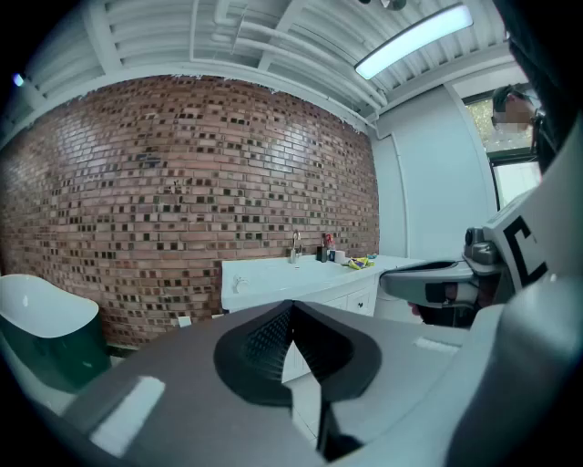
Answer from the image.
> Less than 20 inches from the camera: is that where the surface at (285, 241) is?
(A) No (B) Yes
(A) No
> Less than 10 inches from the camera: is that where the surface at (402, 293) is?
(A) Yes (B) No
(A) Yes
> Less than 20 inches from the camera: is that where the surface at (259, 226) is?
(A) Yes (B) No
(B) No
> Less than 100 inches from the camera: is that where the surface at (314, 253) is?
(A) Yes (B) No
(A) Yes
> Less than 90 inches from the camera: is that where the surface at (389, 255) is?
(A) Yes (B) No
(A) Yes
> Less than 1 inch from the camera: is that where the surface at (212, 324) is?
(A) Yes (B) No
(B) No
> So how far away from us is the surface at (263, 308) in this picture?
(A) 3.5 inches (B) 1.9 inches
(A) 3.5 inches
